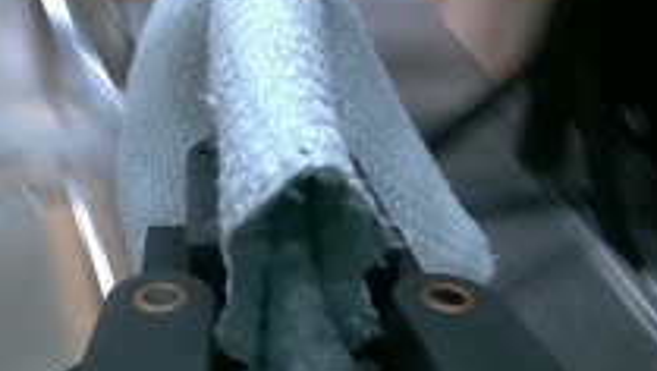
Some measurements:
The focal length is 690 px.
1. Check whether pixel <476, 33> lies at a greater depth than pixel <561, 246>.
Yes.
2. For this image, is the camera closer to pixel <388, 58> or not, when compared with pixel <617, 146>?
No.
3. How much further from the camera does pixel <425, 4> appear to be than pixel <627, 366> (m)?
Close to 1.32 metres.
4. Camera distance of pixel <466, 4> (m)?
2.22 metres.
